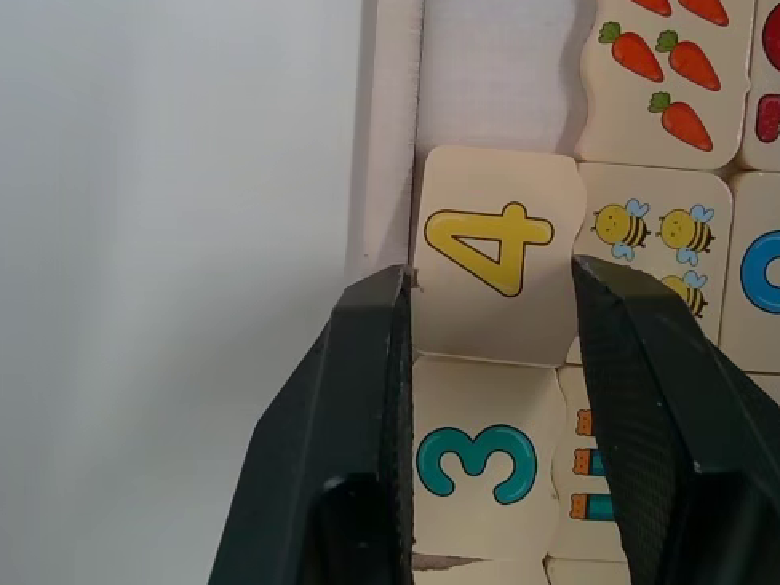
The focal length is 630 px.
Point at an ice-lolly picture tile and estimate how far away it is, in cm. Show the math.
Pixel: (499, 222)
Opposite edges: (490, 358), (504, 152)
Apparent size = √((504 − 490)² + (358 − 152)²) = 206 px
True size ≈ 3.5 cm
Distance from the camera = focal length × true size / apparent size = 630 × 3.5 / 206 = 10.7 cm
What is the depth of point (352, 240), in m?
0.113
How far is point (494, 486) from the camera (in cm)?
11.4
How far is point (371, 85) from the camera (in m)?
0.111
